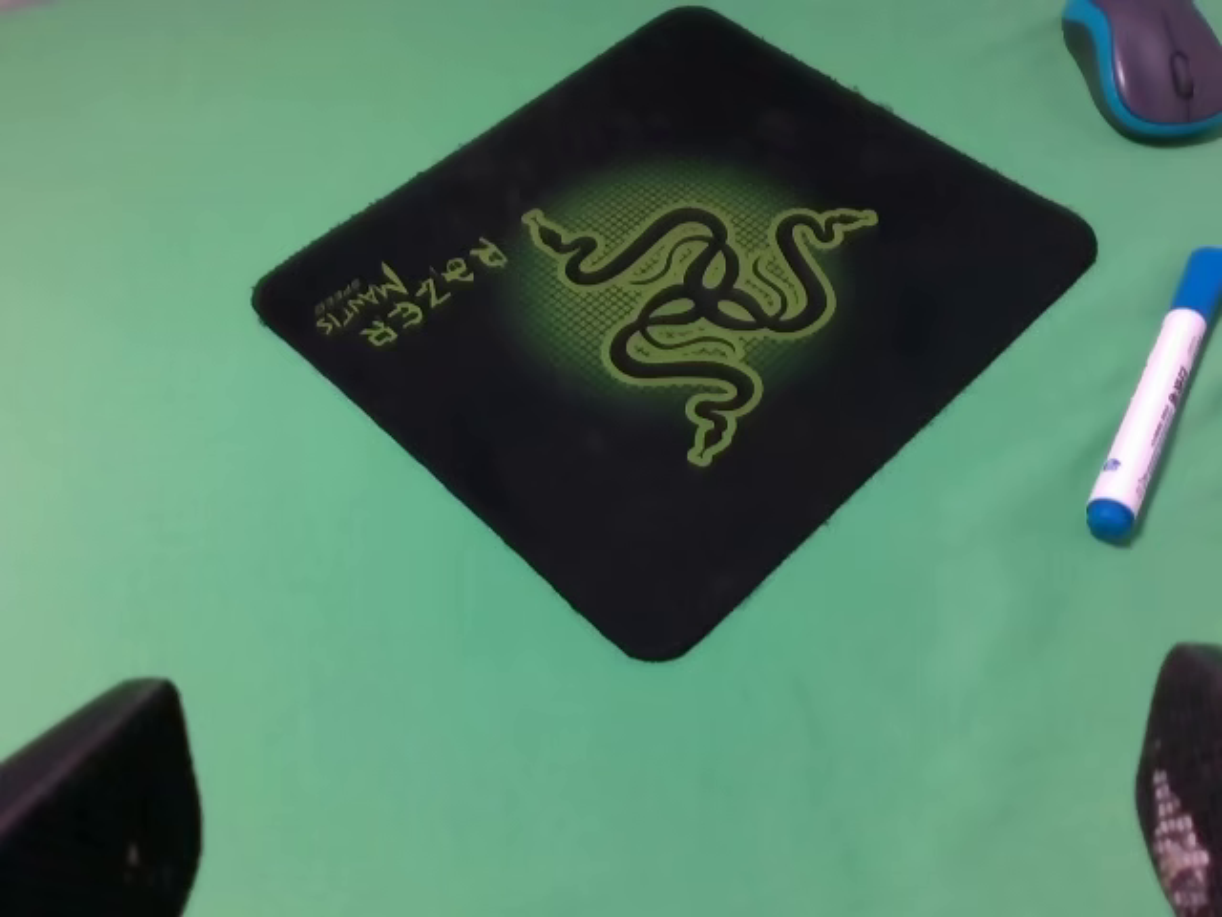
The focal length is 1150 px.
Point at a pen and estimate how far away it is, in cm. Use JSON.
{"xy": [1152, 396], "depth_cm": 43.0}
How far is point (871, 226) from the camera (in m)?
0.497
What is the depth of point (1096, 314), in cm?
46.8
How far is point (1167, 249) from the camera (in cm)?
48.6
